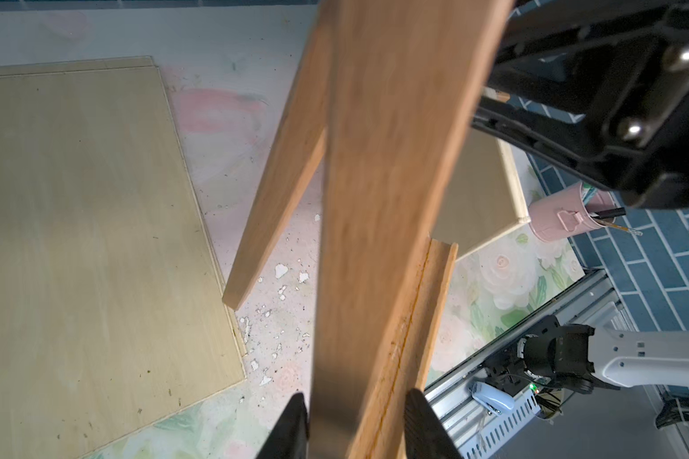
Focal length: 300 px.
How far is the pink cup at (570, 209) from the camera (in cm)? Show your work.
Actual span: about 8.6 cm
Endpoints: (565, 189), (577, 233)
Apparent span = sqrt((577 - 565)^2 + (233 - 189)^2) = 46 px
Distance from the camera = focal length * actual span / apparent span = 300 * 8.6 / 46 = 56.1 cm
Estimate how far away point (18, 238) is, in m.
0.356
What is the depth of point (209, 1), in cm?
54.7
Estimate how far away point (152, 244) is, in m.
0.400
